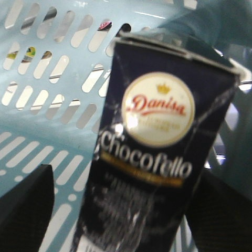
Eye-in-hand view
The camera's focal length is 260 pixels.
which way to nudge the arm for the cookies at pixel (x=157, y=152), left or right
Right
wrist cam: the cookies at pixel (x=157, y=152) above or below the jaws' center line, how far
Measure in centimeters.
Up 2.9 cm
